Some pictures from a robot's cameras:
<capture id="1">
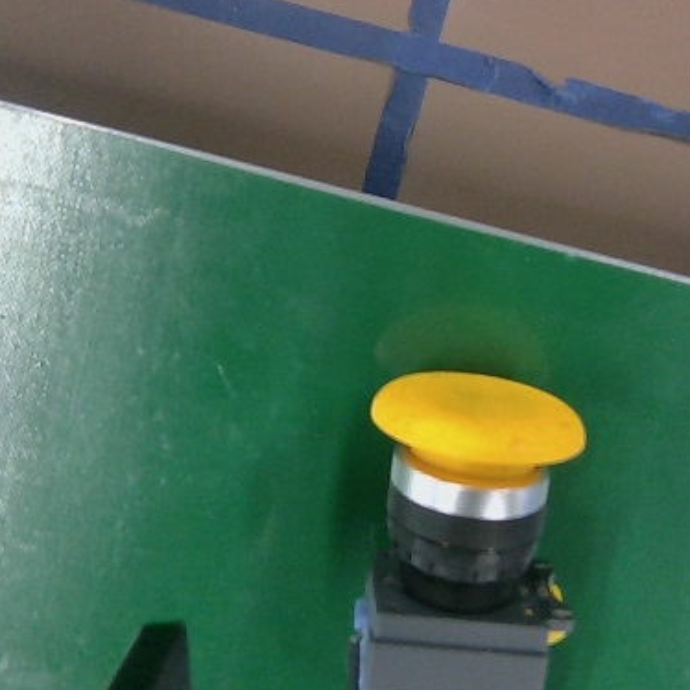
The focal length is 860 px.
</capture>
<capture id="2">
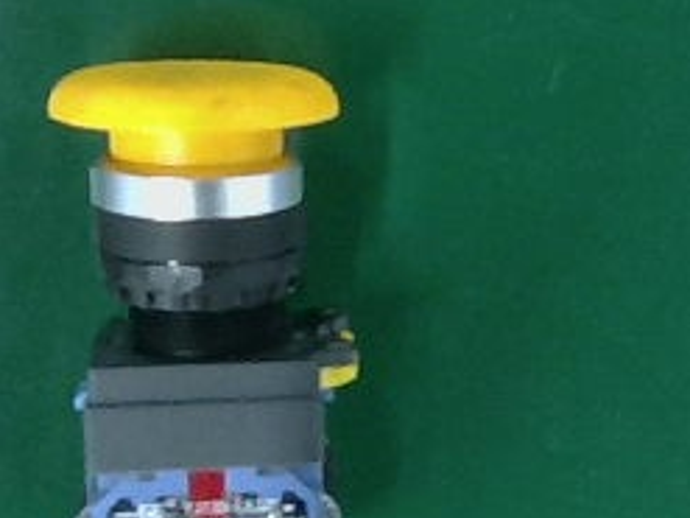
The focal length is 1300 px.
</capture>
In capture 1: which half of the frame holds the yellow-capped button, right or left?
right

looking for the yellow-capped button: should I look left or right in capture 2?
left

